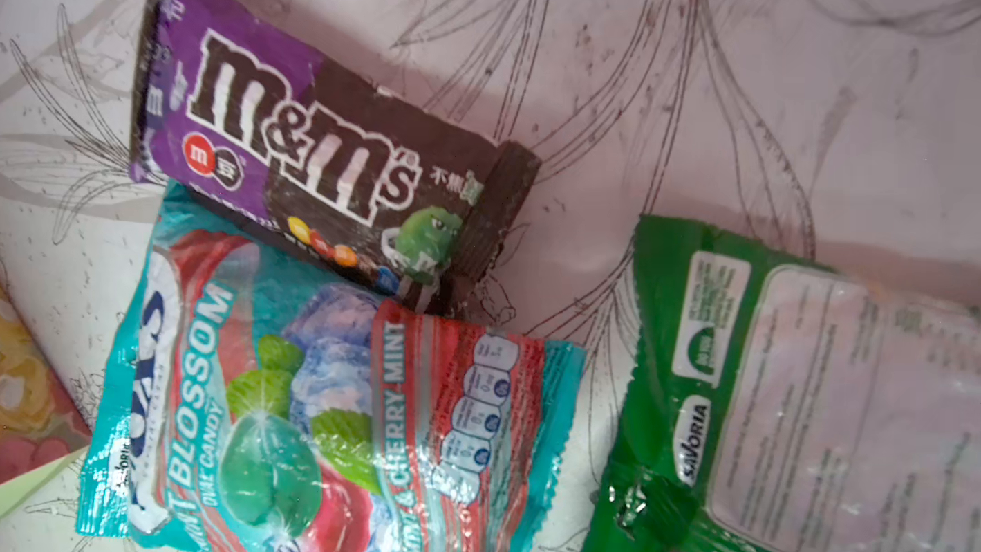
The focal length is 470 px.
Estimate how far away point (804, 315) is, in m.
0.101
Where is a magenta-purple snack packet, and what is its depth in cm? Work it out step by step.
Position in the image: (384, 188)
Edges: (138, 55), (494, 257)
Size in pixels = sqrt((494 - 138)**2 + (257 - 55)**2) = 409 px
Physical size ~ 11.7 cm
Distance = focal length * physical size / size in pixels = 470 * 11.7 / 409 = 13.4 cm
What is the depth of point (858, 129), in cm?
10.9
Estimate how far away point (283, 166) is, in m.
0.130
